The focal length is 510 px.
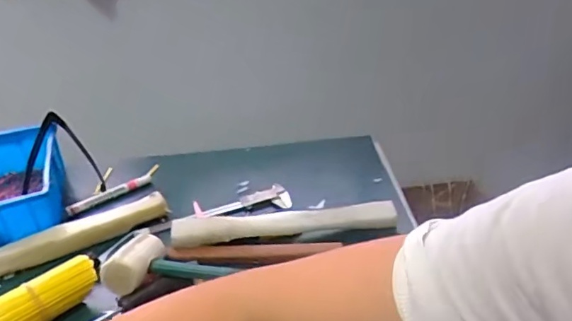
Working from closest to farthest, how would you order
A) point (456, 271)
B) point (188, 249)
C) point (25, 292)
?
point (456, 271) → point (25, 292) → point (188, 249)

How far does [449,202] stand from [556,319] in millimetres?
1296

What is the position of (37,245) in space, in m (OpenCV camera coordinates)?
(-0.336, 0.116, 0.696)

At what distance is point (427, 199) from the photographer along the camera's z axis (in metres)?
1.443

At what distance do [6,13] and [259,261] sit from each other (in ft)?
3.852

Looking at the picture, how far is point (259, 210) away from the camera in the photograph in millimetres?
783

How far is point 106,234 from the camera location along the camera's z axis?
2.420 feet

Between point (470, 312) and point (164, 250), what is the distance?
0.450 meters

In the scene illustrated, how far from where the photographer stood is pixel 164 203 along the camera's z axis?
765 millimetres

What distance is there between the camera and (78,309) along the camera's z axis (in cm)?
61.6

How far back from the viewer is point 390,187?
84.8 cm

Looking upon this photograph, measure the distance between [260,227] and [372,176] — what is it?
0.251m

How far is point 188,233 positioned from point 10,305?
0.216m

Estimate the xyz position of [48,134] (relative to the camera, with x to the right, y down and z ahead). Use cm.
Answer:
(-42.5, -4.6, 91.9)

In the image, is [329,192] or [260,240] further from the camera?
[329,192]

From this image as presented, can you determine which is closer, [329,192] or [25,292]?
[25,292]

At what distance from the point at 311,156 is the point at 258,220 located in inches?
9.49

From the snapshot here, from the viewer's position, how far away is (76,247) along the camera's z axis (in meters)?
0.725

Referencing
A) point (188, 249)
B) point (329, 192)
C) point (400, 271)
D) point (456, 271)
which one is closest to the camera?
point (456, 271)

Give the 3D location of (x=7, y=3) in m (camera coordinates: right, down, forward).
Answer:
(-0.737, -0.415, 1.358)

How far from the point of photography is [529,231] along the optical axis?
0.238 metres

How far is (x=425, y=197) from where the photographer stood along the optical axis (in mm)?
1444

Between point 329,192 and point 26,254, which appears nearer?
point 26,254
